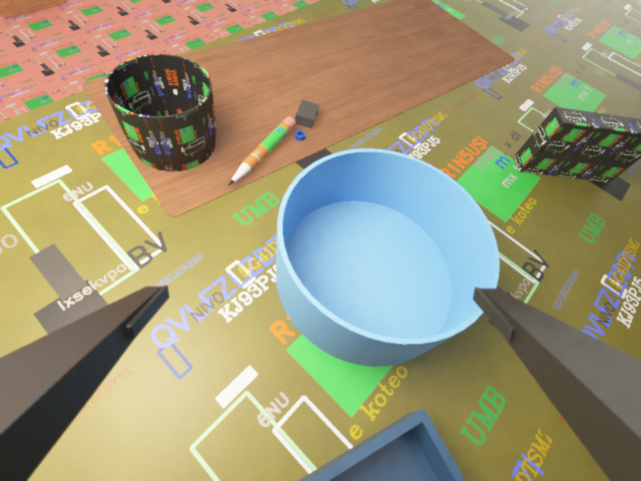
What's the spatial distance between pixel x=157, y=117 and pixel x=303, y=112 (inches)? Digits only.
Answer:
7.7
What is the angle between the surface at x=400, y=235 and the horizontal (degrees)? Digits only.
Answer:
0
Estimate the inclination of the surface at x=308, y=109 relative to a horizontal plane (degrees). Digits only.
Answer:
0
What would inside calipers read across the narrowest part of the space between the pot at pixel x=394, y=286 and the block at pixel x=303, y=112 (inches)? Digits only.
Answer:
4.9
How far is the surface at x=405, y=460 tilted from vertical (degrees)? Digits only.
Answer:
90
